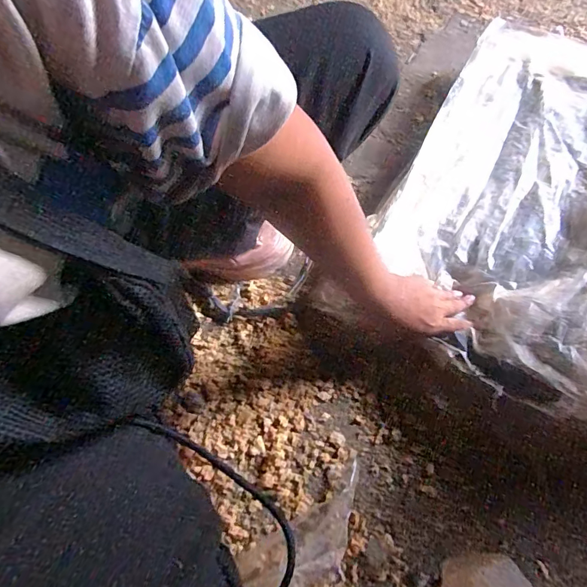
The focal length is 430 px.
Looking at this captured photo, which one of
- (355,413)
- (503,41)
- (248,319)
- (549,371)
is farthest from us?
(503,41)

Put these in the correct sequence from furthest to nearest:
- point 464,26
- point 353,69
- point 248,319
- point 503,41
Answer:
point 464,26 > point 503,41 > point 248,319 > point 353,69

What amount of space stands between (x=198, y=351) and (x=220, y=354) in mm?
30

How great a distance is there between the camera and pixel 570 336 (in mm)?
460

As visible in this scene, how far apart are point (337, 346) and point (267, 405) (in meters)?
0.116

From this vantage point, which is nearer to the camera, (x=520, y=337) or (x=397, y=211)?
(x=520, y=337)

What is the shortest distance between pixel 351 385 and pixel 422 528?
177mm

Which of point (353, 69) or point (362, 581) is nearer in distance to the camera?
point (353, 69)

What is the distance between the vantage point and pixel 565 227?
55.2cm

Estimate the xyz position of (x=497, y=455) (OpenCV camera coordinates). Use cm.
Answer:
(24.3, 19.0, 49.4)

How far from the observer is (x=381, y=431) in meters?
0.540

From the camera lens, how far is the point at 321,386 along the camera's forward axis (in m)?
0.568

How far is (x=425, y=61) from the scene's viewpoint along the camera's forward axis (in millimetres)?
784

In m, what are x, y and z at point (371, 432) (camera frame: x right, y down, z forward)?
(0.101, 0.171, 0.542)

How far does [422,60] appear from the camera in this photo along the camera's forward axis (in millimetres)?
786

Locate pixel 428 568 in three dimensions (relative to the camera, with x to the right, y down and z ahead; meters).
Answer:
(0.148, 0.294, 0.469)

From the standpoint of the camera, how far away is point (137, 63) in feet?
0.580

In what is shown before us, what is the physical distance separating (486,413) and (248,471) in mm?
295

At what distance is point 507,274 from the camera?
556 millimetres

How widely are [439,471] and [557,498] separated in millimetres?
130

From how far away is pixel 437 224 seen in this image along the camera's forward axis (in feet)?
1.984

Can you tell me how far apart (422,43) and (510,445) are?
75.2 centimetres

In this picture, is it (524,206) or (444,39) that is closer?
(524,206)
